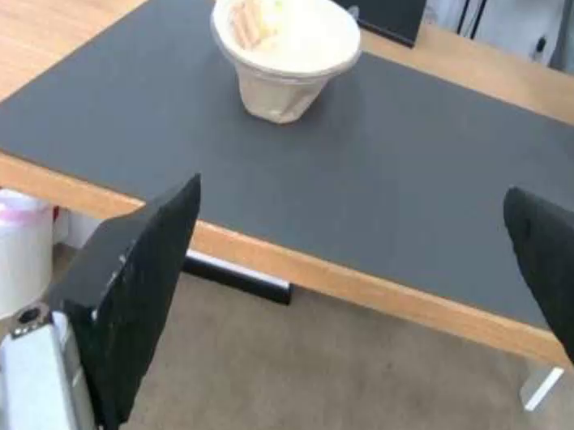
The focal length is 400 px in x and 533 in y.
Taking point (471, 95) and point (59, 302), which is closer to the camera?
point (59, 302)

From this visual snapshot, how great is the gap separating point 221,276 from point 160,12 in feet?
2.872

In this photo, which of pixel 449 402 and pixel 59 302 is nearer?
pixel 59 302

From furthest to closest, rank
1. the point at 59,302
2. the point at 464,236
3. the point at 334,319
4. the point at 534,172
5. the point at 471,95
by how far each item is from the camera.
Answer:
the point at 334,319 > the point at 471,95 > the point at 534,172 > the point at 464,236 > the point at 59,302

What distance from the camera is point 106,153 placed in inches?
12.99

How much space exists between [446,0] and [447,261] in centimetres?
303.1

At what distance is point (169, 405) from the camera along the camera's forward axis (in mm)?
1069

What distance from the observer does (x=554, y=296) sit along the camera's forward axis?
0.323 feet

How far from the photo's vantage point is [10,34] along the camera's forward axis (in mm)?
418

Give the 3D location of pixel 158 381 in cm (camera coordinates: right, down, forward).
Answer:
(-34.6, 34.0, 110.4)

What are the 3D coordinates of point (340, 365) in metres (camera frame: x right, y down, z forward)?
(0.162, 0.345, 1.200)

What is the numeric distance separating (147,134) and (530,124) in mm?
528

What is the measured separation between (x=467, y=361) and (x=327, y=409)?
530 millimetres

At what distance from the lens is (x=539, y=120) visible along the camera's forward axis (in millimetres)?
578

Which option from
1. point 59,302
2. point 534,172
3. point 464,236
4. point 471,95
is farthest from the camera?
point 471,95

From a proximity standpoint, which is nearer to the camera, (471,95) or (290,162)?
(290,162)

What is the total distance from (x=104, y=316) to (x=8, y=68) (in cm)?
38.8

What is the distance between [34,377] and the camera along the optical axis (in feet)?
0.226

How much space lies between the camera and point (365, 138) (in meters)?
0.431

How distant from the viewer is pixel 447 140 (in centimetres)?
46.9

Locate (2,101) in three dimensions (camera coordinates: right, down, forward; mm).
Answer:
(-235, -71, 343)

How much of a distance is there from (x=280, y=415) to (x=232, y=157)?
0.848m

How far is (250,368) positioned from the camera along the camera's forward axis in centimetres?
116.1
